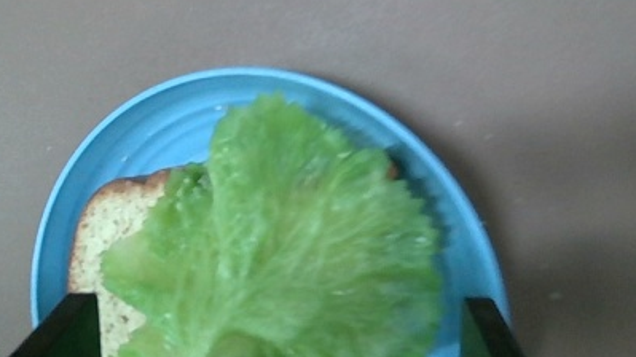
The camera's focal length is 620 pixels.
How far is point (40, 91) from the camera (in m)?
0.297
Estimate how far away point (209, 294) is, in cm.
21.2
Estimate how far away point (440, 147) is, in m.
0.245
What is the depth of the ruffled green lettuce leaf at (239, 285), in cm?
23.1
